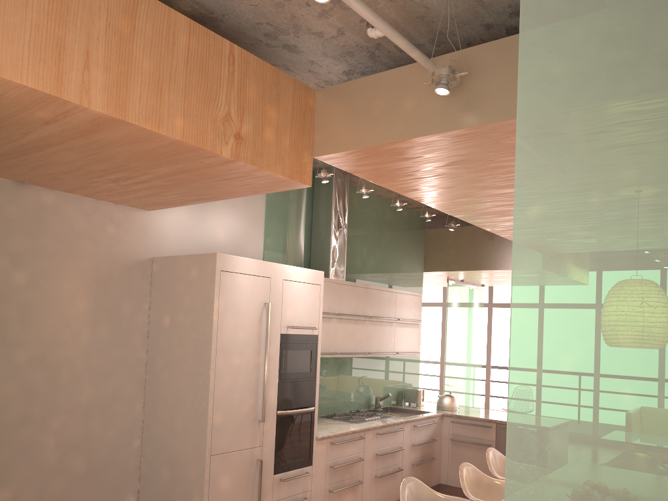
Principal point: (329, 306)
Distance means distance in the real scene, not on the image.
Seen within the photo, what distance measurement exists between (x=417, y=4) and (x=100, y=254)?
2.61 meters

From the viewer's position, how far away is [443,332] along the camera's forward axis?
1227 centimetres

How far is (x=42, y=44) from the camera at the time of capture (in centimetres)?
213

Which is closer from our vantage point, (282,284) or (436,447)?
(282,284)

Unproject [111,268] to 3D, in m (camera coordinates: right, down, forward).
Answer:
(-1.55, -0.27, 4.08)

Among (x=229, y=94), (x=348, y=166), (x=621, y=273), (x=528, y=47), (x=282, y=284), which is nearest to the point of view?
(x=621, y=273)

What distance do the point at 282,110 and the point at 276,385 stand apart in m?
2.09

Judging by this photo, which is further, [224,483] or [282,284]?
[282,284]

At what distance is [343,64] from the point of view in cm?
349

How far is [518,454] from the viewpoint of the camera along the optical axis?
150cm

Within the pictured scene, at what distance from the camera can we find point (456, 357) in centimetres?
860

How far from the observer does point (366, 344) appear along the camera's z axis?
595cm

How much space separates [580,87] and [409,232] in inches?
234

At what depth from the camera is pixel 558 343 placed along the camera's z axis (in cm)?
145

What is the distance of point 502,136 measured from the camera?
9.43 feet

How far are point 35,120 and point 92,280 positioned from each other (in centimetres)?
169

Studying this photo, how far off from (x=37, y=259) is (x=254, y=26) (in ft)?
6.50

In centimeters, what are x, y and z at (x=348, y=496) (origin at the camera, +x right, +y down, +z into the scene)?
(16, 170, 516)

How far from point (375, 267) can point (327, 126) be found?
353 centimetres

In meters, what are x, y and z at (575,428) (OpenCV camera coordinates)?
(0.60, 0.30, 1.42)

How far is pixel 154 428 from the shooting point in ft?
13.8

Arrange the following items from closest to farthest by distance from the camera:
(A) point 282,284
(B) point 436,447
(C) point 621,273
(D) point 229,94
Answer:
(C) point 621,273 → (D) point 229,94 → (A) point 282,284 → (B) point 436,447
